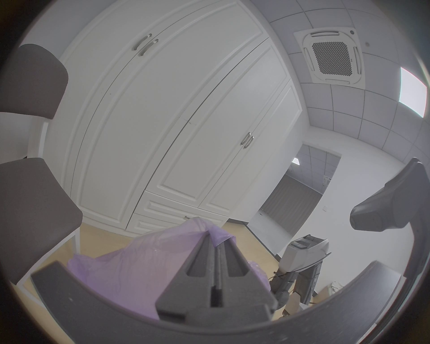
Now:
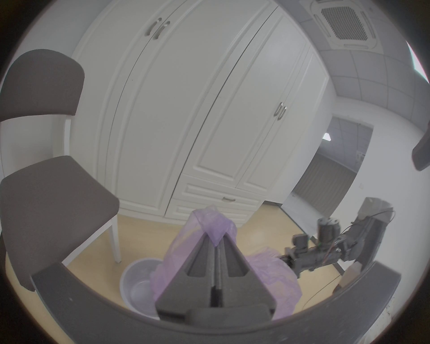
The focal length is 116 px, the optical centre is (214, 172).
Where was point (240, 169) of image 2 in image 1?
[203, 191]
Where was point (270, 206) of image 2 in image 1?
[235, 225]
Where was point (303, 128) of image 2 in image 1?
[269, 156]
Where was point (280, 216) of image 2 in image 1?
[245, 234]
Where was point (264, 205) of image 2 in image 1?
[228, 223]
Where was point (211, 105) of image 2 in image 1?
[180, 130]
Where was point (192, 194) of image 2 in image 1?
[154, 211]
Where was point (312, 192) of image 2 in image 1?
[280, 211]
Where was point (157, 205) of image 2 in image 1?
[120, 218]
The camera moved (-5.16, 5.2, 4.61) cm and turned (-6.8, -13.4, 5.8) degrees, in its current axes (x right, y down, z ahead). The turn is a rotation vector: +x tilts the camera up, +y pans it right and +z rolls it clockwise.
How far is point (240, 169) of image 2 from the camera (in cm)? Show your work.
Match in image 1: (203, 191)
Lens distortion: small
With the camera's turn undone = (203, 191) rotated by (6.8, 13.4, -5.8) degrees = (231, 177)
Parallax in x = 231 - 240 = -9 px, too small to triangulate
Depth by eye ≈ 75.1 cm
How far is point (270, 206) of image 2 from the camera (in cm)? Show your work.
Match in image 1: (235, 225)
Lens distortion: too large to triangulate
Depth by eye ≈ 212.0 cm
